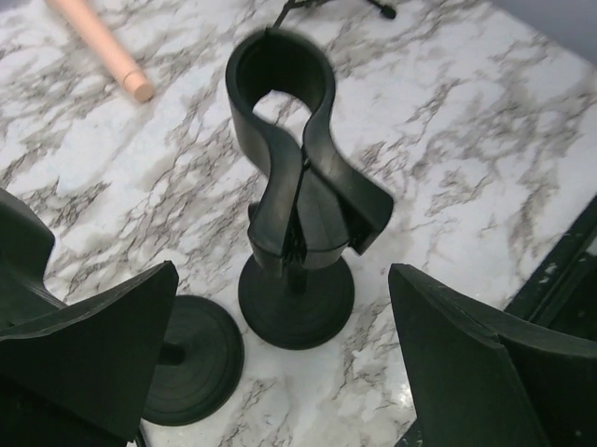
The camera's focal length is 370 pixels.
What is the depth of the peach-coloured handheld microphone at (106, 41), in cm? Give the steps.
Actual size ≈ 2.9 cm
Edges: (95, 51), (113, 35)
Size in pixels = sqrt((113 - 95)^2 + (51 - 35)^2) = 24 px
Distance = focal length * actual size / size in pixels = 370 * 2.9 / 24 = 44.7 cm
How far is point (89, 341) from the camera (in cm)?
8.7
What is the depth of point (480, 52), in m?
0.480
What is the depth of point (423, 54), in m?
0.476
